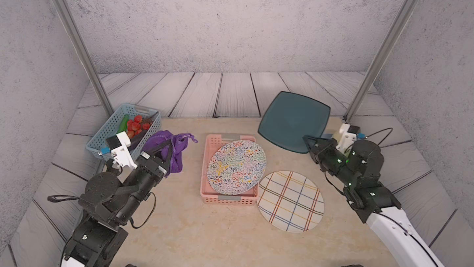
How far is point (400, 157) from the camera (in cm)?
93.3
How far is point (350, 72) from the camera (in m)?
1.079
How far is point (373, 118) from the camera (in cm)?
111.2
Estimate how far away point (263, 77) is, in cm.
109.7
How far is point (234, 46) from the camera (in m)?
0.992
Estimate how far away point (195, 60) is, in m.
1.039
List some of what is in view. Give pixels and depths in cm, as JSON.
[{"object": "pink perforated plastic basket", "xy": [209, 193], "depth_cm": 96.9}]
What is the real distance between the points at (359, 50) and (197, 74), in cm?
67.2
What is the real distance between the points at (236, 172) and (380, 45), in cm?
75.9
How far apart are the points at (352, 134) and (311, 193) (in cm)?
37.8
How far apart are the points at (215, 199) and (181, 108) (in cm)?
52.2
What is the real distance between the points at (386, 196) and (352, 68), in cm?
70.5
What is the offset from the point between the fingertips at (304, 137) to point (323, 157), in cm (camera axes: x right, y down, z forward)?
1.9, 5.2, -8.8
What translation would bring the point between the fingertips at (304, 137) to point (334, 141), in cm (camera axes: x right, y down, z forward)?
4.2, 1.1, -10.4
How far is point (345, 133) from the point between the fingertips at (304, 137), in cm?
11.3
